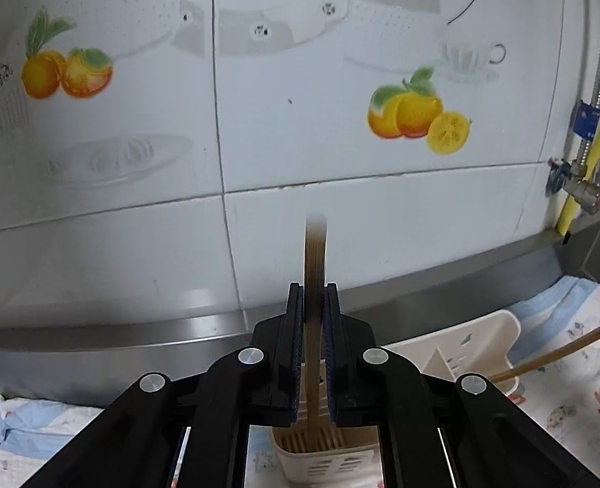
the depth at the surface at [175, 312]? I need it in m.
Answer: The camera is 0.254 meters from the surface at [175, 312].
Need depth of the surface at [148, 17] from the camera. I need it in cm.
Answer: I'd say 12.7 centimeters.
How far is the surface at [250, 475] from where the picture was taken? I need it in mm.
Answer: Maybe 239 millimeters.
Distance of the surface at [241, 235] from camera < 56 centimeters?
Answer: yes
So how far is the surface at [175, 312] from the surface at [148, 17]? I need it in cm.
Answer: Approximately 22.2 centimeters.
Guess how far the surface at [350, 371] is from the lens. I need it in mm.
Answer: The surface at [350, 371] sits about 82 millimeters away.
